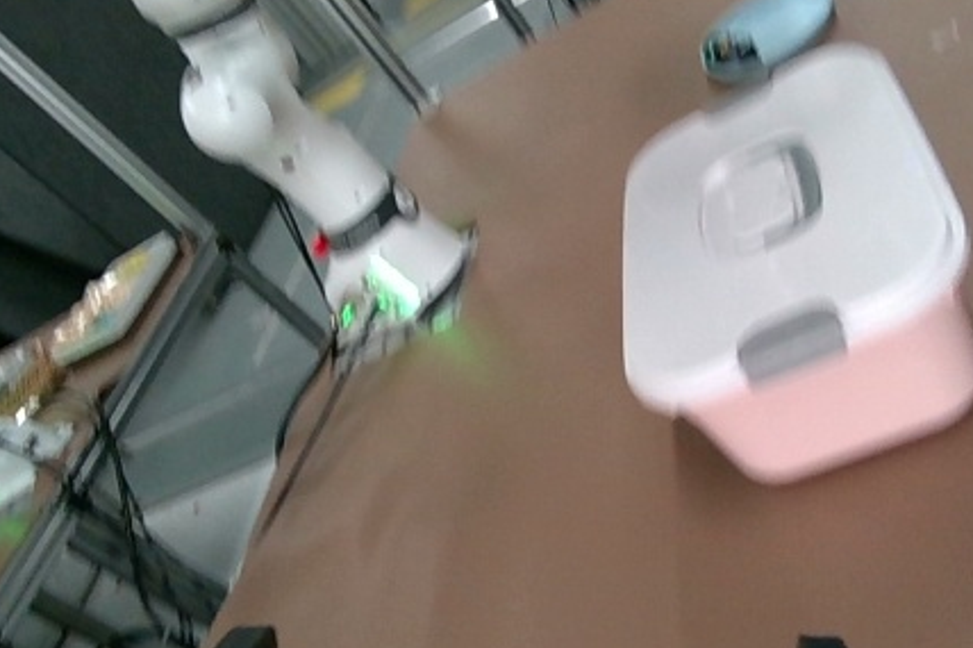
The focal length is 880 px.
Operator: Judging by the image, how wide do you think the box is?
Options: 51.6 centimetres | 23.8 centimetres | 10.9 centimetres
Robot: 23.8 centimetres
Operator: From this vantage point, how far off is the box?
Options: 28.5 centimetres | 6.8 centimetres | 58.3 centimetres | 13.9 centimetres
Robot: 58.3 centimetres
